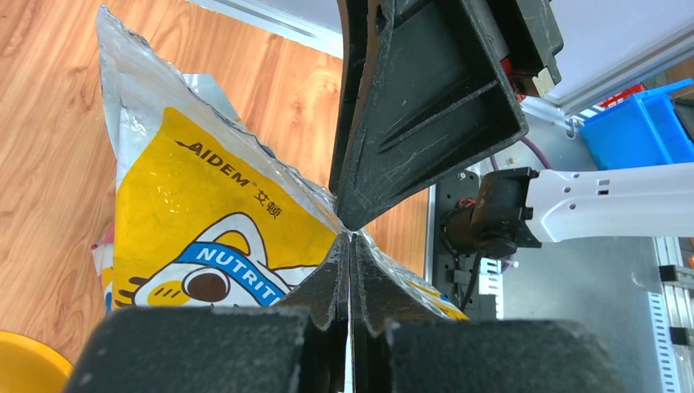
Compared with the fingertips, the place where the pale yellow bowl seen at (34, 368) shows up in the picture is lower.
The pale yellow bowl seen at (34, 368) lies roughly 324 mm from the fingertips.
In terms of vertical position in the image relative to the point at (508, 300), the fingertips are further up.
